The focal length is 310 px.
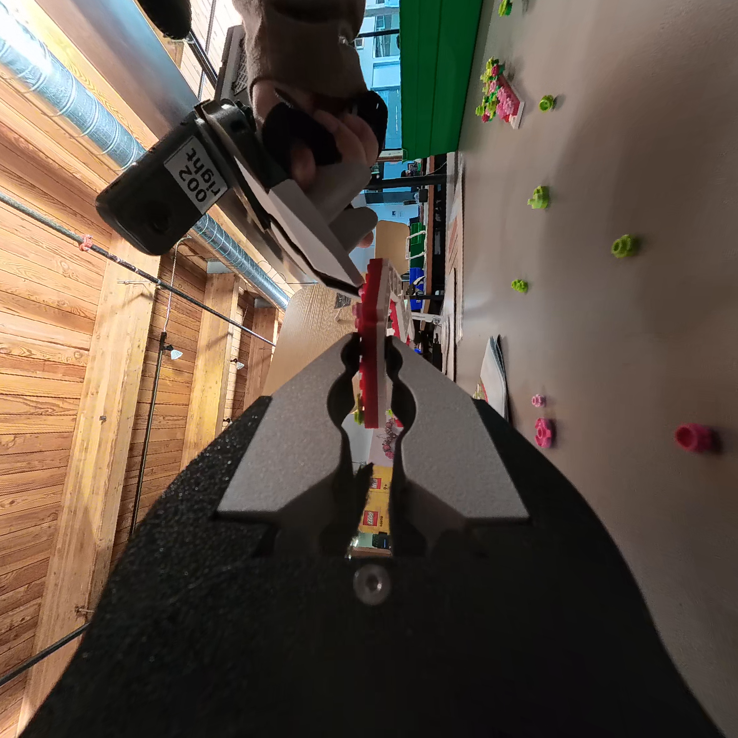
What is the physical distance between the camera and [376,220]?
20.1cm

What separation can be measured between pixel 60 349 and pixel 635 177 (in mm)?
3245

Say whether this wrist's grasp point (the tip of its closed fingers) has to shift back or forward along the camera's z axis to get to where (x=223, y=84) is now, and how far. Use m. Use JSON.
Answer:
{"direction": "forward", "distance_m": 0.389}

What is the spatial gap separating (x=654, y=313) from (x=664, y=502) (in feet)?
0.189

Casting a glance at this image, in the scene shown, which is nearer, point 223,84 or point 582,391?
point 582,391

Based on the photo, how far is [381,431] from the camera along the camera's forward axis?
581 millimetres

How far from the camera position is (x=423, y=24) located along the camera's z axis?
400 mm

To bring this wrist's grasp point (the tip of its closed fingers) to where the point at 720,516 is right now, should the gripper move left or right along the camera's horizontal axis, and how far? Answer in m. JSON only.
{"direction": "right", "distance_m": 0.085}

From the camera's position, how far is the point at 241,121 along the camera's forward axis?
159mm

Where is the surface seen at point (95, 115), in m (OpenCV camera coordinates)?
(-1.517, -1.408, 1.717)

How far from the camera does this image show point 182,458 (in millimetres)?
3577

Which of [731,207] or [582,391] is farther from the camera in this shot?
[582,391]

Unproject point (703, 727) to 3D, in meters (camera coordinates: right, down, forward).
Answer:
(0.043, 0.046, 0.040)

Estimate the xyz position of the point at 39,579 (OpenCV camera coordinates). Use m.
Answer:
(-2.361, 1.509, 2.216)

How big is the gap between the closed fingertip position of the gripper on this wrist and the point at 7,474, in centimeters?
309.3

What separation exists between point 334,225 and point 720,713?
0.239m

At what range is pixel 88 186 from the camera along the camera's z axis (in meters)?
2.471

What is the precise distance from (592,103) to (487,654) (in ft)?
0.658

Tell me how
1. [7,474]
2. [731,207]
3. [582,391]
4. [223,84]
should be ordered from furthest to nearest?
[7,474] → [223,84] → [582,391] → [731,207]

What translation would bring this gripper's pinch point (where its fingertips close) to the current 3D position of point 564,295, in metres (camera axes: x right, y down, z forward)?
(0.098, -0.022, 0.004)

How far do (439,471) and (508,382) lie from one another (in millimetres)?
192

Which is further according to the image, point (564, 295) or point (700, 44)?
point (564, 295)

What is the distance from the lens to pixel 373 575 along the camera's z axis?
0.052 meters

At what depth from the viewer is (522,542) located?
0.059 metres

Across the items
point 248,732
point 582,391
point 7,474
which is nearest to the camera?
point 248,732

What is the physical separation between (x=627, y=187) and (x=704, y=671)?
0.146 m

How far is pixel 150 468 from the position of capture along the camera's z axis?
10.331 ft
